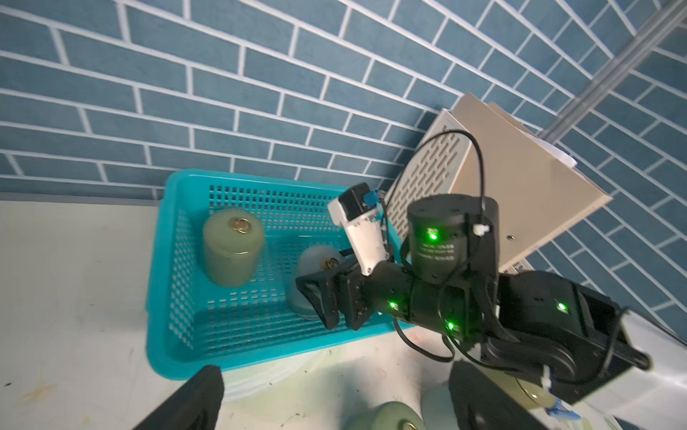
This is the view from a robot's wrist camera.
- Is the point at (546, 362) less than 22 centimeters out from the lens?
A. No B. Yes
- B
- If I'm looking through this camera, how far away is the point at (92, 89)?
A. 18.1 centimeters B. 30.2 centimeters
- B
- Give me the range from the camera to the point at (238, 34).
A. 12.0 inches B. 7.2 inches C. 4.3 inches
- A
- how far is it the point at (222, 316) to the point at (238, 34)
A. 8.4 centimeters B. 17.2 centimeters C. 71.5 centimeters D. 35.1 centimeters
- D
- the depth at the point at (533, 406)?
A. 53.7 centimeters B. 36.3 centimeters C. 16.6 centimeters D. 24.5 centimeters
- B
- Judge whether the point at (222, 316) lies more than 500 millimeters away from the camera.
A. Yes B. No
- B
